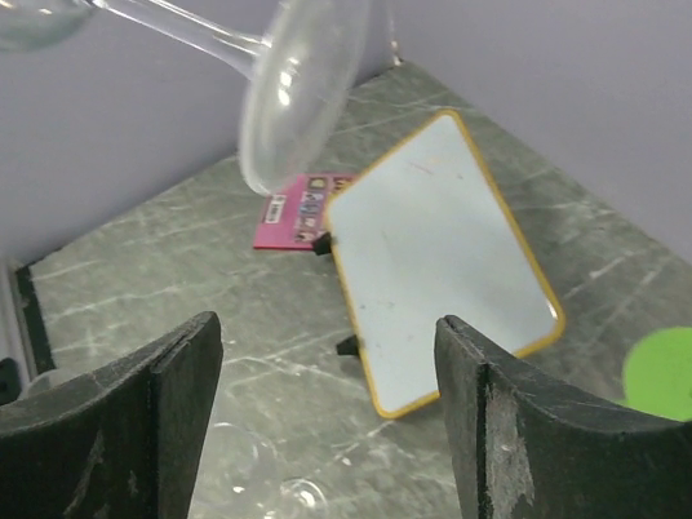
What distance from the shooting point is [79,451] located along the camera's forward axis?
0.075 meters

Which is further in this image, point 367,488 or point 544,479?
point 367,488

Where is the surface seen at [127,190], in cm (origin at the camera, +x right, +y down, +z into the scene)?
(-34.9, -11.0, 80.8)

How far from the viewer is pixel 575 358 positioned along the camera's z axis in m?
0.541

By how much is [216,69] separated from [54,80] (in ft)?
0.713

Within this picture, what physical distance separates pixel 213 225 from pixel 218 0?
1.017 feet

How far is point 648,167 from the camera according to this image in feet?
1.843

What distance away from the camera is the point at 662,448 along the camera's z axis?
0.169ft

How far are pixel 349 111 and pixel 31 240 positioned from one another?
537mm

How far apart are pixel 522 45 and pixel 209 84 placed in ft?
1.472

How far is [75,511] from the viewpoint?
7.3 centimetres

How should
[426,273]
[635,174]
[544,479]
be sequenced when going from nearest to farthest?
[544,479]
[426,273]
[635,174]

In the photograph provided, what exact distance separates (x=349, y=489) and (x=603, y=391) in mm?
278

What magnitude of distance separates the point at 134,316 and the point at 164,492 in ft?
2.026

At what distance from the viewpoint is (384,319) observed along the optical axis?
55.3cm

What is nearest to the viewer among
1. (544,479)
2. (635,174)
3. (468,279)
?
(544,479)

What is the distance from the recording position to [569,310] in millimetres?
573

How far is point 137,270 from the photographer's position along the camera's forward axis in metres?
0.719

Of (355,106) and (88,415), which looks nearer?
(88,415)

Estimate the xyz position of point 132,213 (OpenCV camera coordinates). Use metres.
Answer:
(-0.332, -0.071, 0.787)

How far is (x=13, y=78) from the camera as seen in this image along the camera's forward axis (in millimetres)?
623

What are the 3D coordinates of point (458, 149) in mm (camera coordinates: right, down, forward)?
(124, -121, 557)

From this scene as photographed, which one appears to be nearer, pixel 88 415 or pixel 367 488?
pixel 88 415
